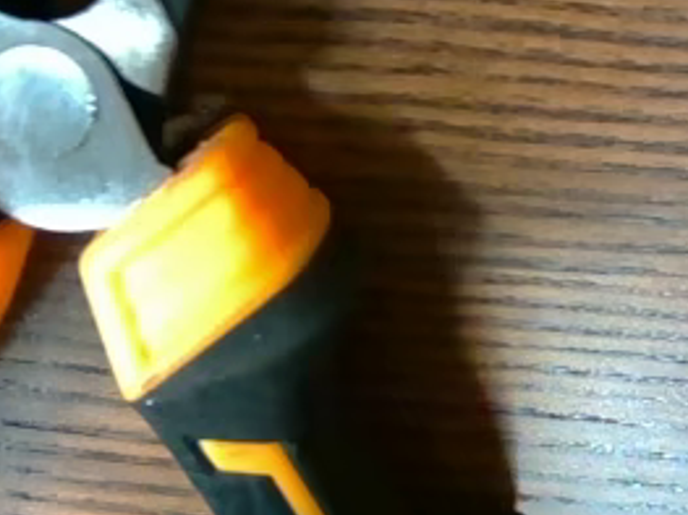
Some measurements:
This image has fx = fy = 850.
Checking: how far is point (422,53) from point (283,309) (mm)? ~26 mm
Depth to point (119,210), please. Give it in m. ~0.071 m
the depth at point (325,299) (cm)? ~7.5 cm
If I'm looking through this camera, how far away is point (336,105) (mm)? ~77 mm
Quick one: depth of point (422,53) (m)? ~0.075 m
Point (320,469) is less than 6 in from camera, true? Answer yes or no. Yes
